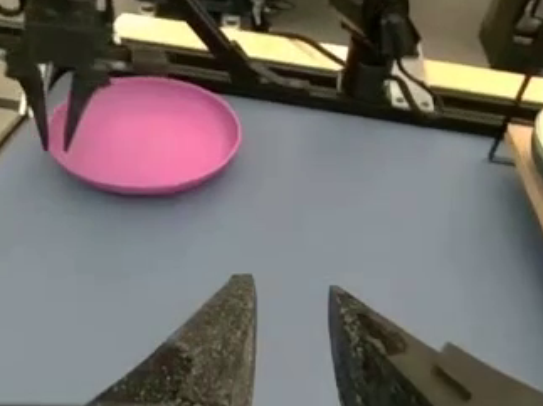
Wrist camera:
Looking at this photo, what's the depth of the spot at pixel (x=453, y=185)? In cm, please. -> About 56.9 cm.
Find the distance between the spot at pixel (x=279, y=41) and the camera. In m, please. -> About 0.761 m.
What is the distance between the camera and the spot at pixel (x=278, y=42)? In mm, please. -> About 754 mm.
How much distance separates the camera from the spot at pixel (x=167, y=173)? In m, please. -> About 0.521 m.
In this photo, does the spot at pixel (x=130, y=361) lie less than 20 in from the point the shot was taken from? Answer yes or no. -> Yes.
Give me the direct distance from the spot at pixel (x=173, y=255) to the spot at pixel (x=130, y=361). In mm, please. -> About 104 mm.
